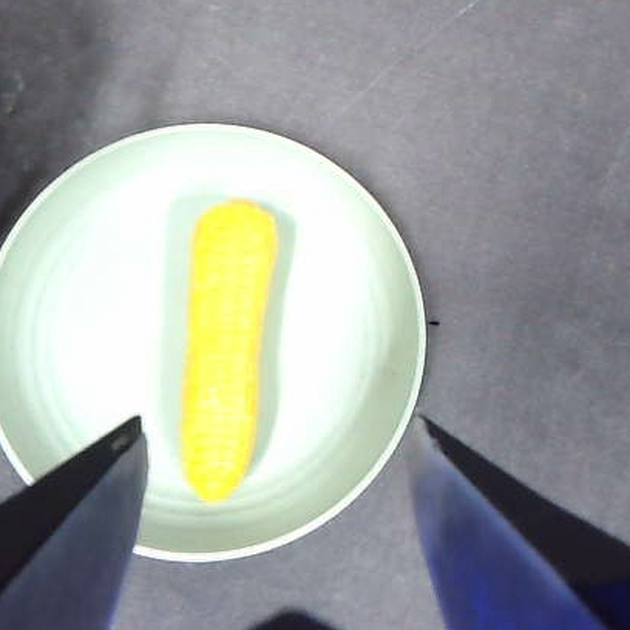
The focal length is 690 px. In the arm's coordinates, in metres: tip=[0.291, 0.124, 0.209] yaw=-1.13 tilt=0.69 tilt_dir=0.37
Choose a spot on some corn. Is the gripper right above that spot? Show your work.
Corn: at (226, 365)
Where the gripper would land: (250, 489)
Error right in the picture ≈ -0.013 m
Error up in the picture ≈ 0.049 m
Picture right, in the arm's axes = (cos(yaw), sin(yaw)) = (cos(-1.13), sin(-1.13)) = (0.427, -0.904)
Picture up, in the arm's axes = (-sin(yaw), cos(yaw)) = (0.904, 0.427)
Move = error right × picture right + error up × picture up = -0.013 × (0.427, -0.904) + 0.049 × (0.904, 0.427) = (0.039, 0.033) m
Target = tip + move = (0.291, 0.124) + (0.039, 0.033) = (0.330, 0.157) m
Length of the move = √(0.039² + 0.033²) = 0.051 m
Lined up (within 0.02 m)? 0.051 ≥ 0.02, so no
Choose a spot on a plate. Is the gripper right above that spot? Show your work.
Plate: at (70, 318)
Where the gripper would land: (250, 489)
Error right in the picture ≈ -0.089 m
Error up in the picture ≈ 0.078 m
Picture right, in the arm's axes = (cos(yaw), sin(yaw)) = (cos(-1.13), sin(-1.13)) = (0.427, -0.904)
Picture up, in the arm's axes = (-sin(yaw), cos(yaw)) = (0.904, 0.427)
Move = error right × picture right + error up × picture up = -0.089 × (0.427, -0.904) + 0.078 × (0.904, 0.427) = (0.033, 0.114) m
Target = tip + move = (0.291, 0.124) + (0.033, 0.114) = (0.324, 0.238) m
Length of the move = √(0.033² + 0.114²) = 0.119 m
Lined up (within 0.02 m)? 0.119 ≥ 0.02, so no
